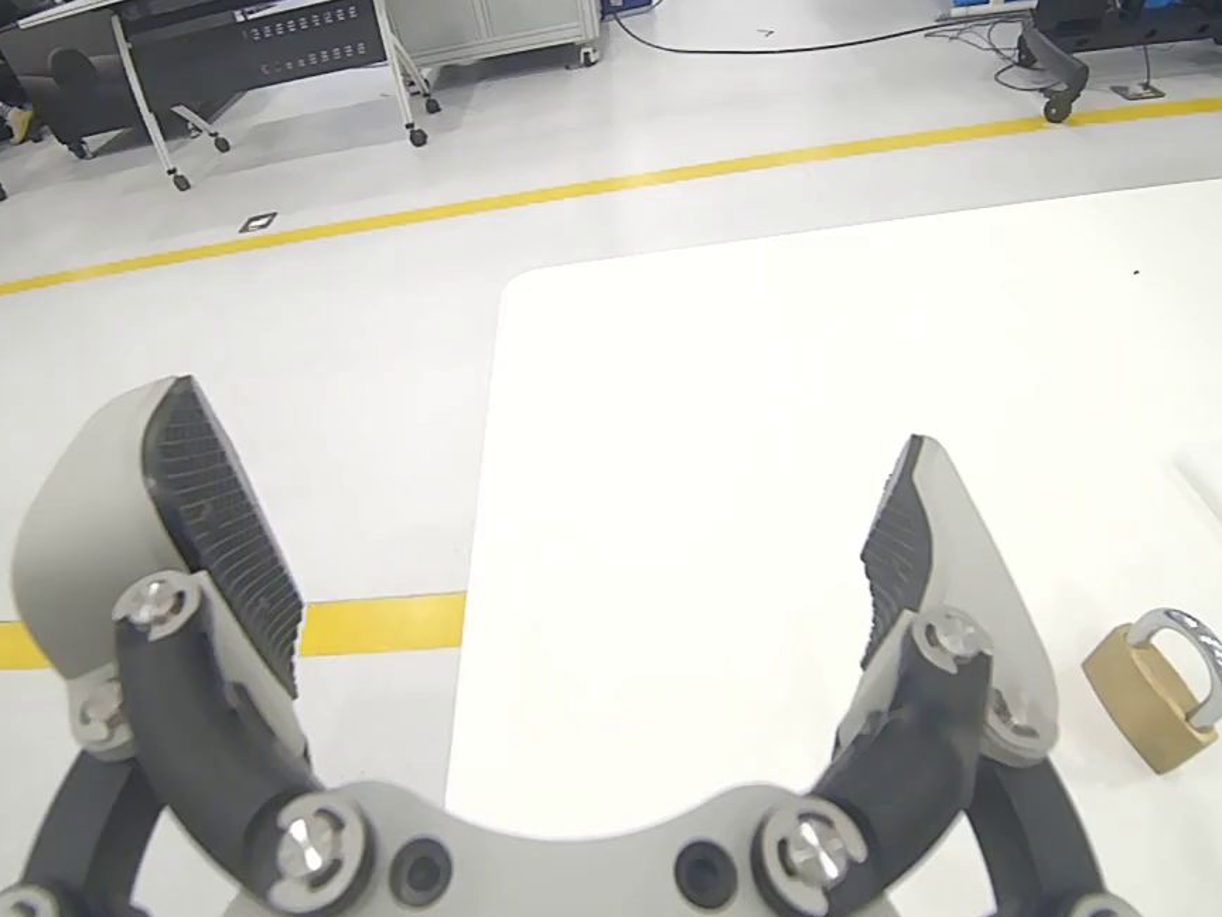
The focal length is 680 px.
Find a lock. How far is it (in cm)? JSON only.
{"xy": [1156, 701], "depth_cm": 22.2}
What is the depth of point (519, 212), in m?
2.06
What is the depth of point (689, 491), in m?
0.35
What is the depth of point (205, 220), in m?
2.42
